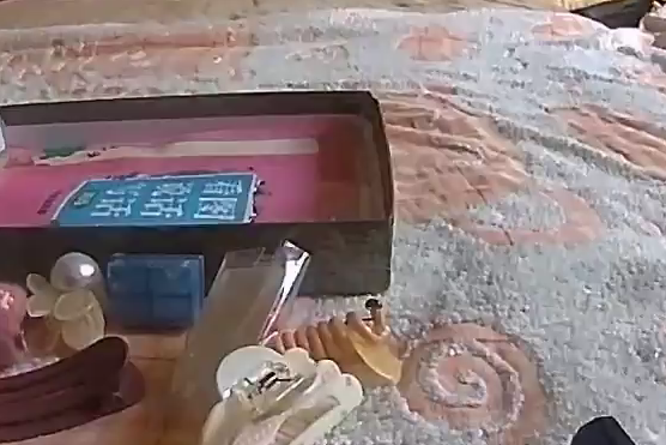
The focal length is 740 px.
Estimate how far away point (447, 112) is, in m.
0.587
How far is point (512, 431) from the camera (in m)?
0.268
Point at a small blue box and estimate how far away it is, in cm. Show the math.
Location: (152, 289)
Endpoints: (106, 292), (205, 293)
Span in pixels = sqrt((205 - 106)**2 + (293 - 292)**2) = 99 px
True span ~ 4.5 cm
Distance from the camera = focal length * true span / span in pixels = 740 * 4.5 / 99 = 33.6 cm
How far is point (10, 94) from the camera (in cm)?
73.3
